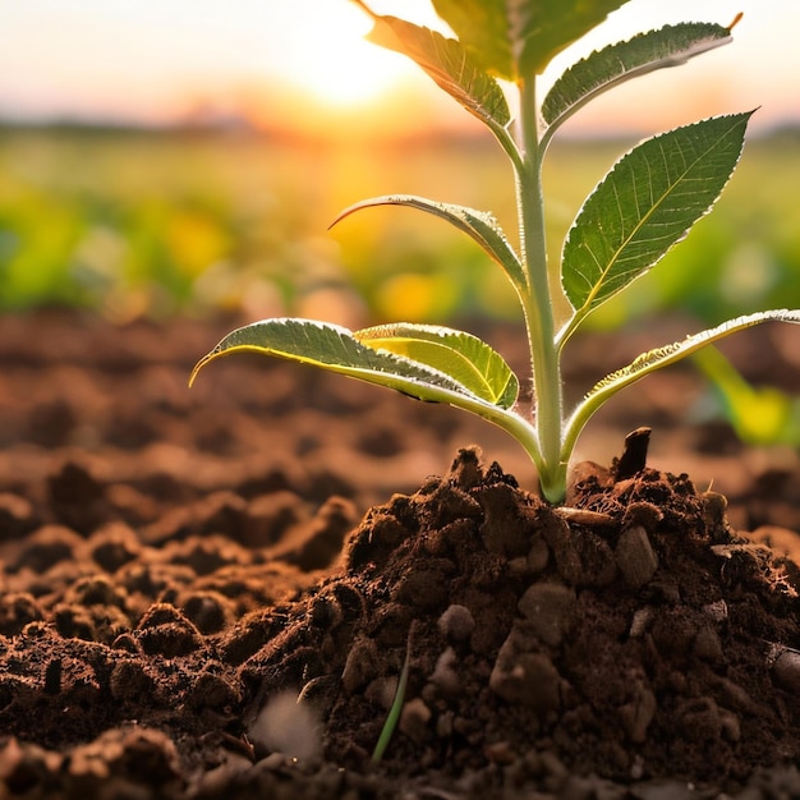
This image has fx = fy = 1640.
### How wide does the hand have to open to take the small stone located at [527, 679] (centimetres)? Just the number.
1.6

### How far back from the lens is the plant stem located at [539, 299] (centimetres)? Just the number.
51.2

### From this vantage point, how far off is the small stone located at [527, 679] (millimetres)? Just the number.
455

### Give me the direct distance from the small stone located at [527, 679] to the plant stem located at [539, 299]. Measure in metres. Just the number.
0.123

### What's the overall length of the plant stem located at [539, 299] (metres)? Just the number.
0.131

